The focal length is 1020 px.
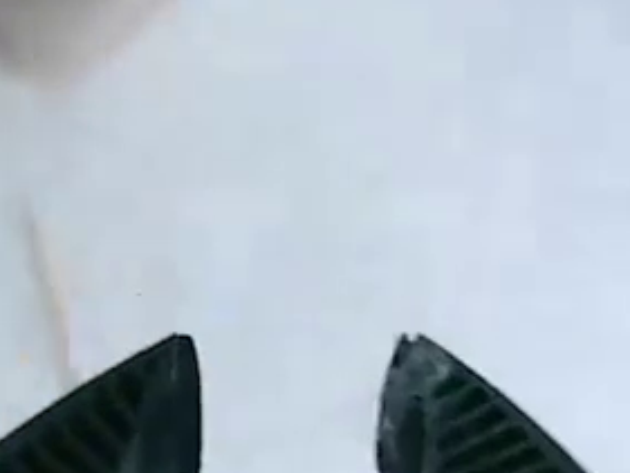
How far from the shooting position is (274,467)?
0.346 meters

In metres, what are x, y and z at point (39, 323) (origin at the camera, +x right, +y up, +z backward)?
(-0.086, -0.028, -0.315)

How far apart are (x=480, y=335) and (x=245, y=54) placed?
0.442 feet

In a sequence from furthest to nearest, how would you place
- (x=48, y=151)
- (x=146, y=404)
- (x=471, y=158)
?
(x=471, y=158), (x=48, y=151), (x=146, y=404)

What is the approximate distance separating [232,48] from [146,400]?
0.240 meters

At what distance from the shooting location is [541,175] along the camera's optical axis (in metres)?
0.397

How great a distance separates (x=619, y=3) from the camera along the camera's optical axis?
41.6cm

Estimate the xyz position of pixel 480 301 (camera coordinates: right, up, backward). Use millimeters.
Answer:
(61, -24, -383)

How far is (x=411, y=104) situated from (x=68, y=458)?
28.4 centimetres

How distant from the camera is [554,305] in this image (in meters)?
0.397

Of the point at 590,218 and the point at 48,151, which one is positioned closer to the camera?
the point at 48,151

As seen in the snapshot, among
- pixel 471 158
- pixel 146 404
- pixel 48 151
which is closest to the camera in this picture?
pixel 146 404

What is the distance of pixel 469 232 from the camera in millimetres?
383

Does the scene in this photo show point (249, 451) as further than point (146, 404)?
Yes

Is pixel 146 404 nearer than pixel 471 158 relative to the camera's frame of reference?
Yes

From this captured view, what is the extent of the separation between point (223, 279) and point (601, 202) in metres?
0.160

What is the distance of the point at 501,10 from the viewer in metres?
0.393

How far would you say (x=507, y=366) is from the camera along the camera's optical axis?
38.7 centimetres

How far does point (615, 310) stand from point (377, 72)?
13.4 centimetres

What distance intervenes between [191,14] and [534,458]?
257 mm

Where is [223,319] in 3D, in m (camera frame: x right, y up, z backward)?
(-0.031, -0.028, -0.341)

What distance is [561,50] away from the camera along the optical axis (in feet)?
1.325

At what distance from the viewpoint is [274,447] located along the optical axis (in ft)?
1.137
